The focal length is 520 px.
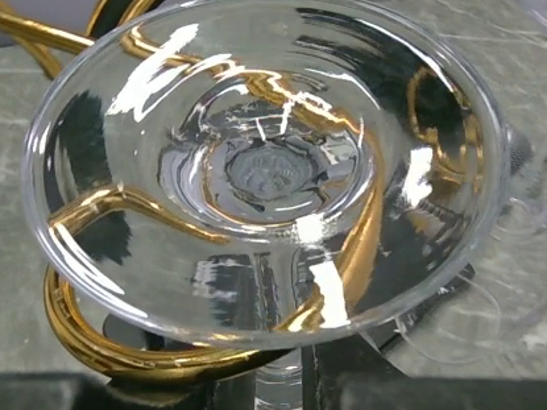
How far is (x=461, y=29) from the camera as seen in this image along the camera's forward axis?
63.0 centimetres

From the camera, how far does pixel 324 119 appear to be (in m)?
0.11

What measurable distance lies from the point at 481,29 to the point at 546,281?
0.36m

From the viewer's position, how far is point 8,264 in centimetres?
42.1

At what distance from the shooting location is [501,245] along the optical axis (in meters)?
0.42

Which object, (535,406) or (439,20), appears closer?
(535,406)

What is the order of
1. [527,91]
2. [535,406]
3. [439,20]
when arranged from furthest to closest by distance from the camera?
[439,20] → [527,91] → [535,406]

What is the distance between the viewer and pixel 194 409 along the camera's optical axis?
6.1 centimetres

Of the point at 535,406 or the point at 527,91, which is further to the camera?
the point at 527,91

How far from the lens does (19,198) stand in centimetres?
46.4

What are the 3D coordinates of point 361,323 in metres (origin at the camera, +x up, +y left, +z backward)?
(-0.019, -0.014, -0.083)

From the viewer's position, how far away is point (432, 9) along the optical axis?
65.7 centimetres

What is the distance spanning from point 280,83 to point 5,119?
49.5 centimetres

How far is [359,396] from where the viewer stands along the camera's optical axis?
0.108 feet

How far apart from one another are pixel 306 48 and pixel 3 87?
1.763ft

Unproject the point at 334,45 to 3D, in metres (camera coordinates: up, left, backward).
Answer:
(0.037, -0.014, -0.120)

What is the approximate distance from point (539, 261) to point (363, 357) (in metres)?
0.39

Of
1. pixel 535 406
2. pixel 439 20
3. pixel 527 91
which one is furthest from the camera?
pixel 439 20

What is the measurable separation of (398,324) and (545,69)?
1.257ft

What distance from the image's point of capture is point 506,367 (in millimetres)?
358

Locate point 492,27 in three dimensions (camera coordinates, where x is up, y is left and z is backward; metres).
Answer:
(0.221, -0.272, -0.634)
